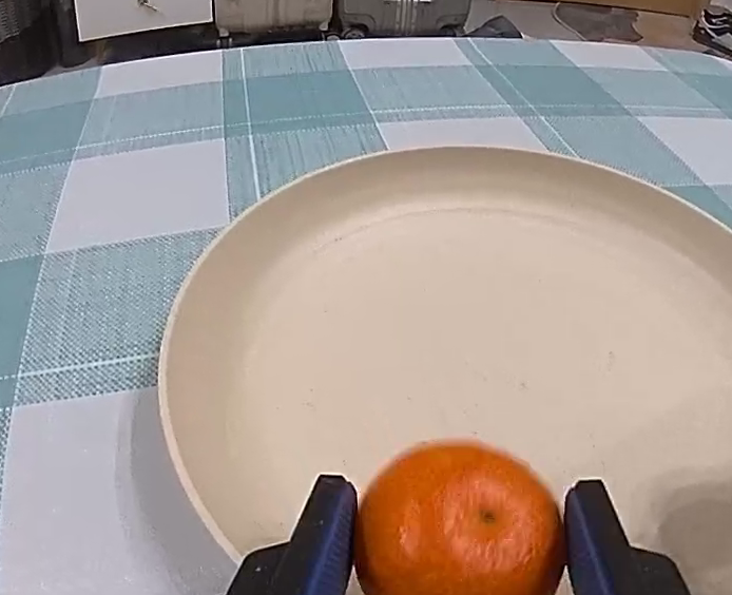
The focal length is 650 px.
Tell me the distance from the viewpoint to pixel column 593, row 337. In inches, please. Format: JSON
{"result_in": 9.1}
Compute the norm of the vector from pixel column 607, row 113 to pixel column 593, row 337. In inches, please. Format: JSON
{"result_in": 8.9}
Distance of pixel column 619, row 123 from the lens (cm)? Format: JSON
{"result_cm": 38.4}
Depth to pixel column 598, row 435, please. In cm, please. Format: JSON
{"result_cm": 20.0}
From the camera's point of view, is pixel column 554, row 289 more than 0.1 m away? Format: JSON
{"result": true}
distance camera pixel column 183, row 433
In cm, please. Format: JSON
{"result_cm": 17.0}
